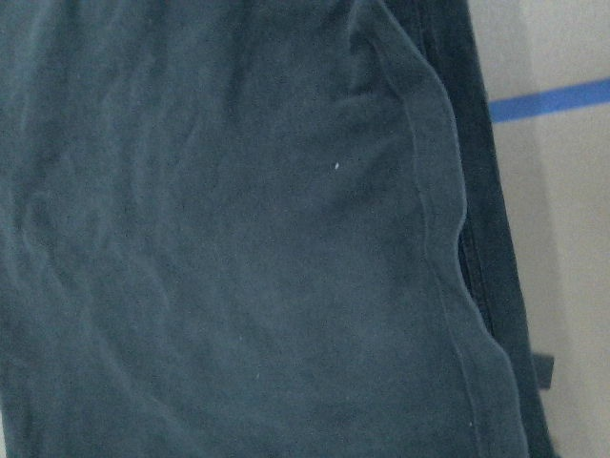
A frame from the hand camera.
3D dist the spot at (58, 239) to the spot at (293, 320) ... 0.167 m
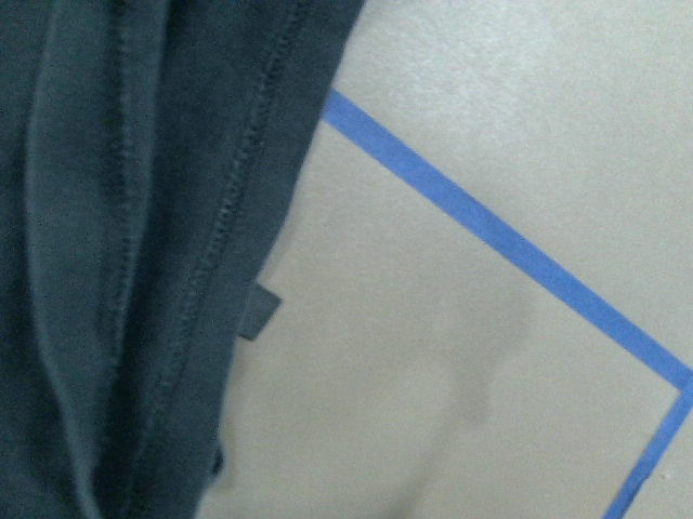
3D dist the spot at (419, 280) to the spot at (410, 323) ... 0.017 m
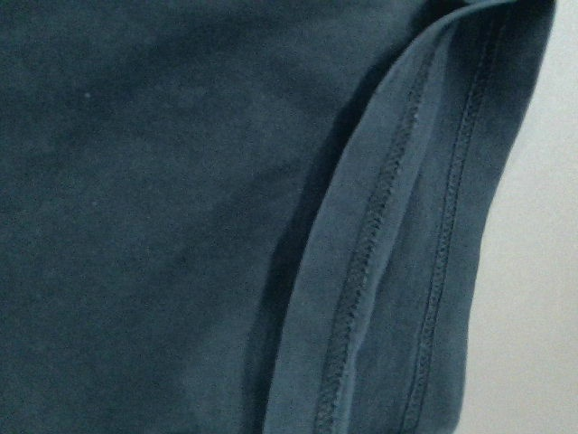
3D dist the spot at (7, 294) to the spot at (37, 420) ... 0.039 m
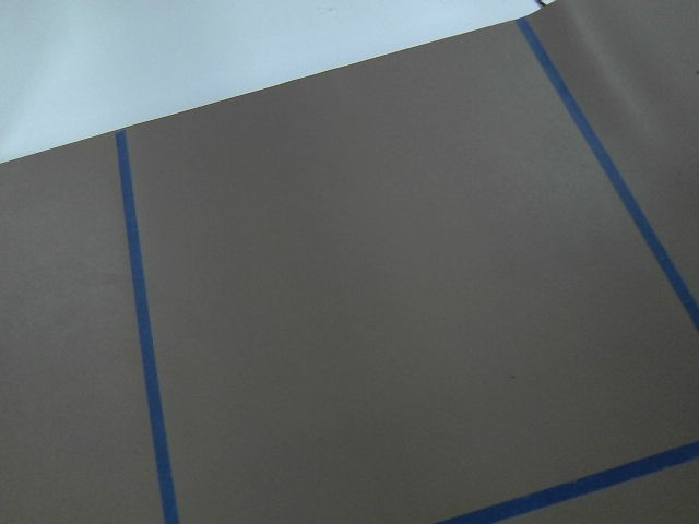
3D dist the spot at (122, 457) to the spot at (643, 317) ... 0.394 m
